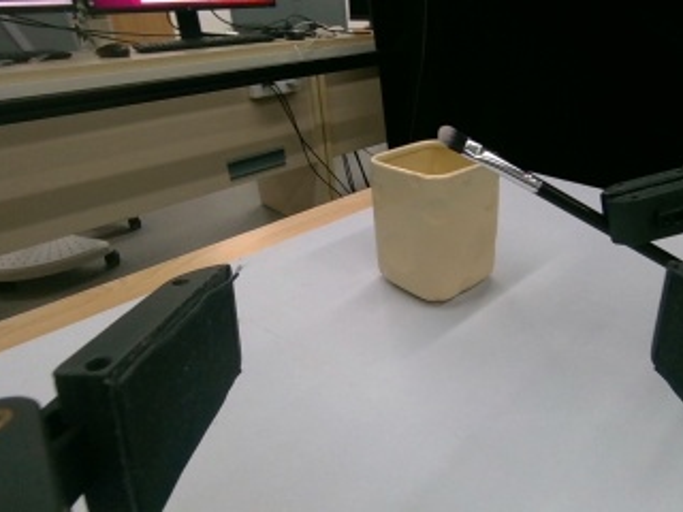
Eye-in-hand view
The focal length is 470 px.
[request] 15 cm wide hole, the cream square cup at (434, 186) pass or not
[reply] yes
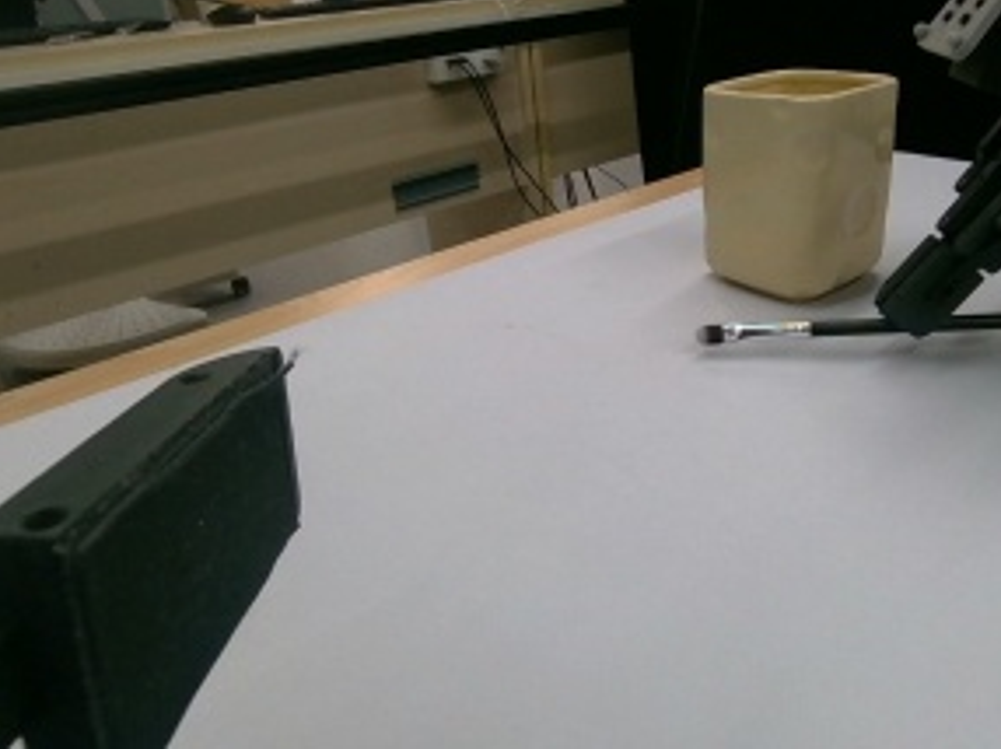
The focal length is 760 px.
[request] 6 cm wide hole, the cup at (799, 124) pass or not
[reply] no
